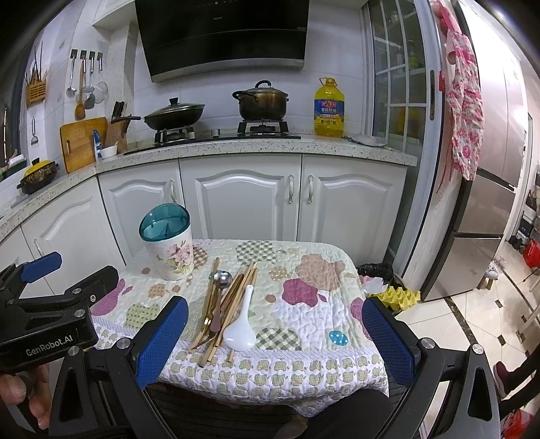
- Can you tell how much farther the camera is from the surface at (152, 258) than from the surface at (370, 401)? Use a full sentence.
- Taking the surface at (370, 401) as the reference, the surface at (152, 258) is farther away by 0.180 meters.
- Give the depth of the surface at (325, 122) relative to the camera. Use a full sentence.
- The distance between the lens and the surface at (325, 122) is 0.964 meters.
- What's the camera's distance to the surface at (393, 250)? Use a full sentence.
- The camera sees the surface at (393, 250) at a depth of 0.898 meters.
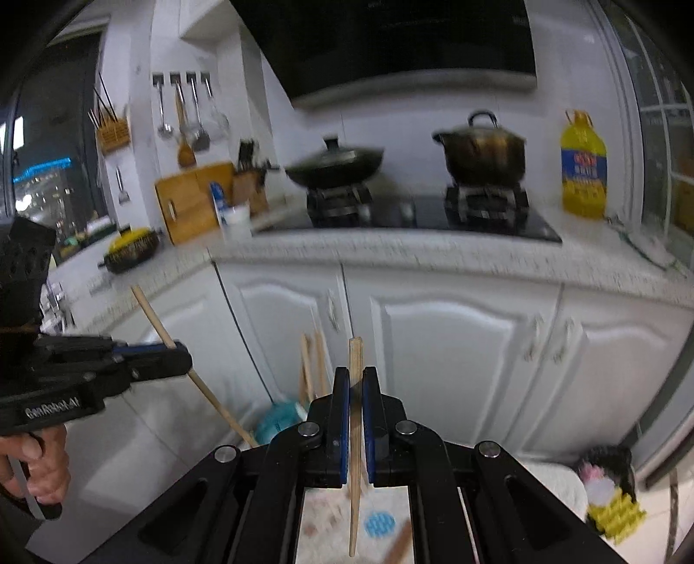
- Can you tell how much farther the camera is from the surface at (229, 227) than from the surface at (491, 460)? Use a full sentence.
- Taking the surface at (491, 460) as the reference, the surface at (229, 227) is farther away by 0.845 meters.
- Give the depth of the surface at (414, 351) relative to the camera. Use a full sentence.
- The distance between the lens and the surface at (414, 351) is 0.597 meters.
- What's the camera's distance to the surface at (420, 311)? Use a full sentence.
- The camera sees the surface at (420, 311) at a depth of 0.537 meters.
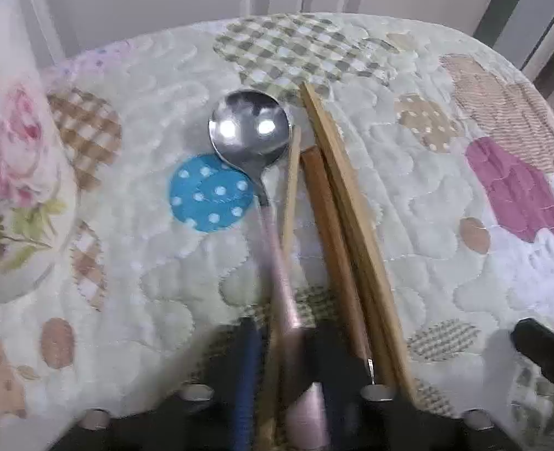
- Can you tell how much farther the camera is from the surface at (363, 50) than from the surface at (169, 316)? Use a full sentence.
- Taking the surface at (169, 316) as the reference, the surface at (363, 50) is farther away by 0.094 meters.
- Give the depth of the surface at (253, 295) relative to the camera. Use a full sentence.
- The distance between the lens and the surface at (253, 295) is 0.133 meters.
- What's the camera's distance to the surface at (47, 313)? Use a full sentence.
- The camera sees the surface at (47, 313) at a depth of 0.120 meters.
